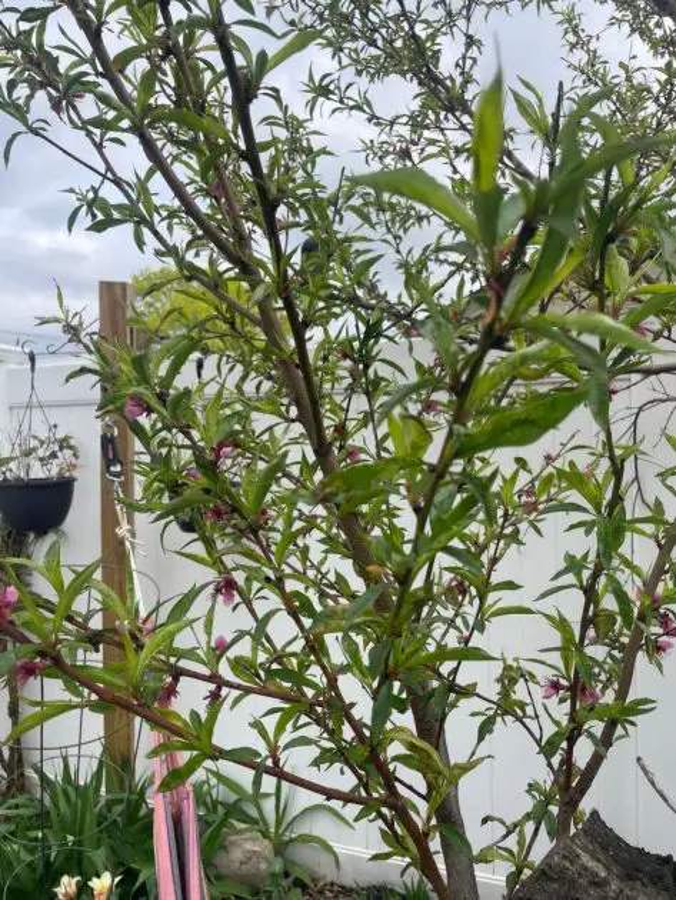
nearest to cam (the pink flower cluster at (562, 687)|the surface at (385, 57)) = pink flower cluster at (562, 687)
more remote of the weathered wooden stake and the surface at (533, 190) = weathered wooden stake
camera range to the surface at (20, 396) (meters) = 4.04
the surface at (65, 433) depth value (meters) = 3.91
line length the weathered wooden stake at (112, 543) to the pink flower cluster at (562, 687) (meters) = 1.79
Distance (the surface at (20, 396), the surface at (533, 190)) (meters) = 2.99
